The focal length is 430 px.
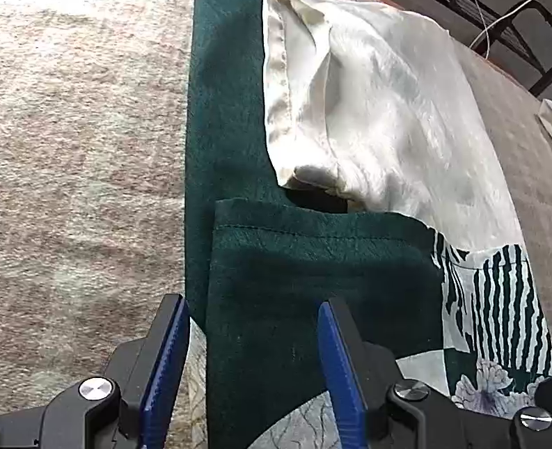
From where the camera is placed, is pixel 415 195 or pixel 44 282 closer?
pixel 44 282

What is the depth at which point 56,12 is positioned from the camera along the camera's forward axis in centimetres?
19.3

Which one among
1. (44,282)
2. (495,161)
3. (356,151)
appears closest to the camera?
(44,282)

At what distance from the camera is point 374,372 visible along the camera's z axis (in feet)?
0.293

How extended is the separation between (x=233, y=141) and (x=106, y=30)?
0.321 feet

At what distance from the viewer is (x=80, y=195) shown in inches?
5.96

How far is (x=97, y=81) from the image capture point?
182mm

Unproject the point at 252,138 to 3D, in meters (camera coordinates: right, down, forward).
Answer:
(-0.011, -0.041, 0.200)

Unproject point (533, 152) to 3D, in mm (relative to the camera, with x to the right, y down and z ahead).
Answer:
(258, -68, 368)

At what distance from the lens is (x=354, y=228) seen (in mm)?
184

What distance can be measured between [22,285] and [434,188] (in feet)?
0.717

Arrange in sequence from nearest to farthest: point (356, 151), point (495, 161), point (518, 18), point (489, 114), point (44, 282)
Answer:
1. point (44, 282)
2. point (356, 151)
3. point (495, 161)
4. point (489, 114)
5. point (518, 18)

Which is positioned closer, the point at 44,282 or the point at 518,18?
the point at 44,282

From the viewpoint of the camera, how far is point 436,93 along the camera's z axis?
313 millimetres

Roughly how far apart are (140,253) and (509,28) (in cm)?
137.5

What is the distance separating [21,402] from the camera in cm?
10.8

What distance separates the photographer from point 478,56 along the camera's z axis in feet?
1.462

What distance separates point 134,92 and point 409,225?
0.470 ft

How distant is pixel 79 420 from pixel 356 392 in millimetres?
54

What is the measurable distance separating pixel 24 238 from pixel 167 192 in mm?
60

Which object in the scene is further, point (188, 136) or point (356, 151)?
point (356, 151)

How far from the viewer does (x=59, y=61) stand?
178mm

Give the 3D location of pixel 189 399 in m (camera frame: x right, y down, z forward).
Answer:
(-0.028, 0.059, 0.132)
